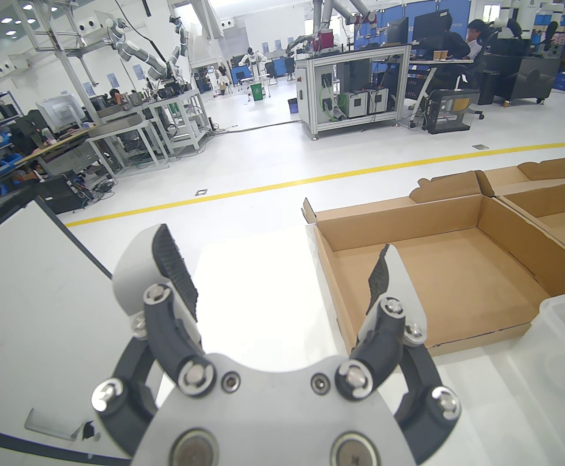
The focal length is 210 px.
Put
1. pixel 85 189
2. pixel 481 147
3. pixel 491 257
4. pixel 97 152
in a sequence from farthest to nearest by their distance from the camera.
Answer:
pixel 97 152
pixel 85 189
pixel 481 147
pixel 491 257

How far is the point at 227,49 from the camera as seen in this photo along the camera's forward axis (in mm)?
5586

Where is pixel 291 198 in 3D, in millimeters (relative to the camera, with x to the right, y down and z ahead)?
(151, -336, 1887)

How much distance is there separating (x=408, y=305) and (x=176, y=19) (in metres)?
4.879

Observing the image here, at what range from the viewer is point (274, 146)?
9.574 feet

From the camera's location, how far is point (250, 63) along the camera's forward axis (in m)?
5.495

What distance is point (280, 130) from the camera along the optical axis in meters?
3.378

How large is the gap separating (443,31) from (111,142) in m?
4.626

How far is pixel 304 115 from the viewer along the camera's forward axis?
2.921 metres

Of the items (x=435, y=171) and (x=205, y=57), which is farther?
(x=205, y=57)

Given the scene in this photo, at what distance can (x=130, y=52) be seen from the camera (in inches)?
98.41

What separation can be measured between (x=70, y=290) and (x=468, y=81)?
388.5cm

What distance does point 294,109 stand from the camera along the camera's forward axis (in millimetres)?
3950

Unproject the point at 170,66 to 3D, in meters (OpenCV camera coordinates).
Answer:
(-1.631, -2.628, 3.116)

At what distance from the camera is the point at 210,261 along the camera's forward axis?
442 mm

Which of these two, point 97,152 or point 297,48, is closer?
point 97,152

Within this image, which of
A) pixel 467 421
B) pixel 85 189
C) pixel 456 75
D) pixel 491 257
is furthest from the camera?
pixel 85 189

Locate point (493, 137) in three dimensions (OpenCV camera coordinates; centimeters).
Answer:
(242.5, -110.0, 213.7)

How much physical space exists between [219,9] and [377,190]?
6.694 m

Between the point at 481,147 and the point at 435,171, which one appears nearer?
the point at 435,171

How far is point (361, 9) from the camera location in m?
2.355

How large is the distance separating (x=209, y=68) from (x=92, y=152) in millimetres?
4521

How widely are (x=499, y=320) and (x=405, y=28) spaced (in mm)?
3635
